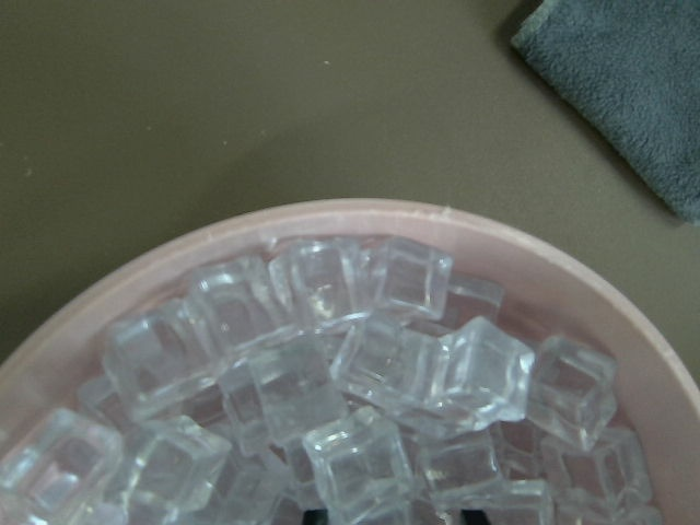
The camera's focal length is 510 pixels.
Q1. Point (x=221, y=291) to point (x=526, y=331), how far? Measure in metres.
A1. Approx. 0.088 metres.

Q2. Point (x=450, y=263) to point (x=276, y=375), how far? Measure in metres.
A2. Approx. 0.056 metres.

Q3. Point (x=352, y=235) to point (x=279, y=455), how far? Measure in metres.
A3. Approx. 0.077 metres.

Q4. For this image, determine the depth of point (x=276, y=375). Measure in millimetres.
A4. Approx. 139 millimetres.

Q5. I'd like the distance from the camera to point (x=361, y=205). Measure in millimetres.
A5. Approx. 115 millimetres.

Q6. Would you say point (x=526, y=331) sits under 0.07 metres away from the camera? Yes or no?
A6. No.

